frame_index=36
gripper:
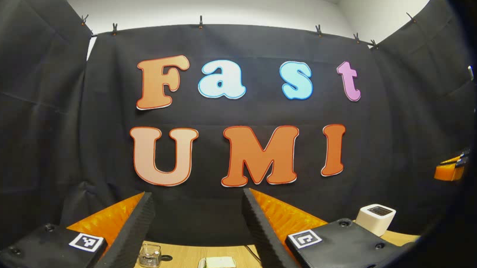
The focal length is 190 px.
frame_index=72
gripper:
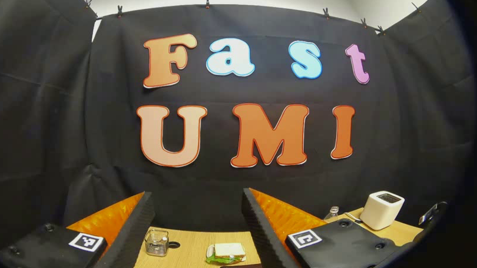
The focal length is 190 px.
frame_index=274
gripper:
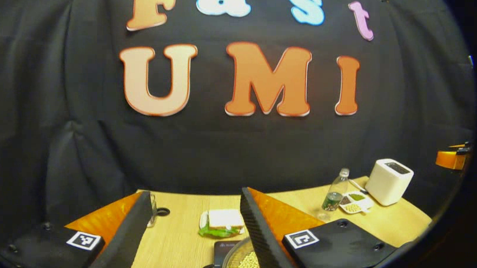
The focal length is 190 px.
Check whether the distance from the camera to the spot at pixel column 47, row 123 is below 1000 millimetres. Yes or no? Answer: yes
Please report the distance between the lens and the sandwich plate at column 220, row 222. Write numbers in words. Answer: five hundred seventy-seven millimetres
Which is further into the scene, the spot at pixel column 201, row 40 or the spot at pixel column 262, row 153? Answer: the spot at pixel column 262, row 153
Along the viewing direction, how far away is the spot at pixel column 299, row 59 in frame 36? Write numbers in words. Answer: nine hundred ninety-nine millimetres
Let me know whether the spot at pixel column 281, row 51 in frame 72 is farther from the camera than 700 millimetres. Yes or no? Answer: yes
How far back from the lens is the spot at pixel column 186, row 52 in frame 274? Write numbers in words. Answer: six hundred seventy-seven millimetres
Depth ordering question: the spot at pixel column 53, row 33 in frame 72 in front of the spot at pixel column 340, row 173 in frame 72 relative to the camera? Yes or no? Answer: yes
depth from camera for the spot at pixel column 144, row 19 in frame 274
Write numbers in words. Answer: six hundred twenty millimetres
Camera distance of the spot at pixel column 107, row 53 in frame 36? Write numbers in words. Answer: eight hundred seven millimetres
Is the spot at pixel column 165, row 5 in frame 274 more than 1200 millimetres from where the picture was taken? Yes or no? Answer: no
